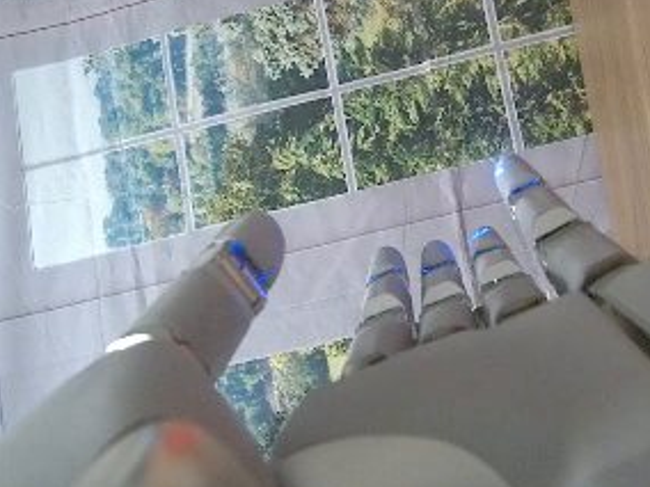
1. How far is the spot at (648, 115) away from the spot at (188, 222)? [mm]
502 millimeters
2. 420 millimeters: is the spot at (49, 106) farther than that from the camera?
yes
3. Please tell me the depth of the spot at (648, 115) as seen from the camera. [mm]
361 millimeters
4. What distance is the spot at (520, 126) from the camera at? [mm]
545 millimeters
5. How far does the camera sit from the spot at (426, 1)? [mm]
578 millimeters
